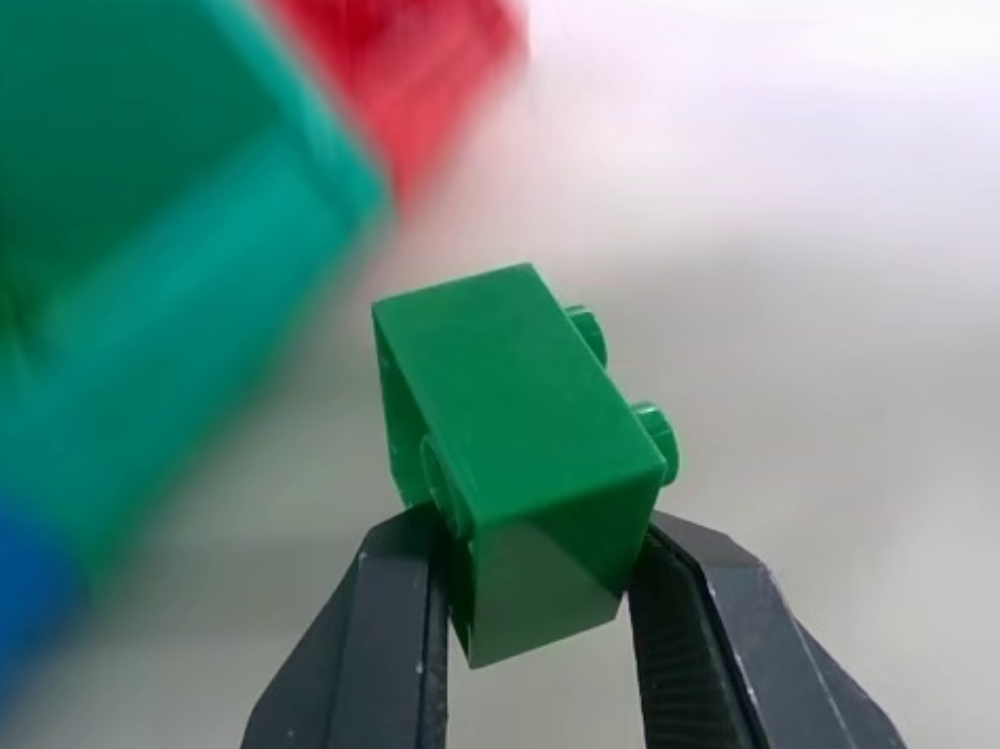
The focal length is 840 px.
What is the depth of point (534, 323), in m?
0.094
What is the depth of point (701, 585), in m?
0.077
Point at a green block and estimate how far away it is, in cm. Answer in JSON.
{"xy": [520, 454], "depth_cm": 8.1}
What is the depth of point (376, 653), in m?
0.068
